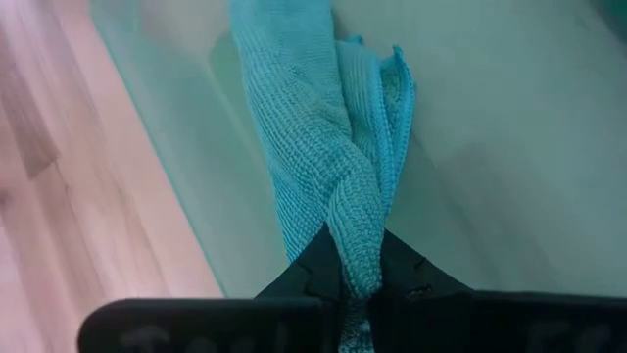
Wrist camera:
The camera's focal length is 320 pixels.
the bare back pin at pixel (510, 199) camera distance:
Bare back pin not visible
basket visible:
No
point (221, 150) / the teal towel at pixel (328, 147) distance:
10.7 centimeters
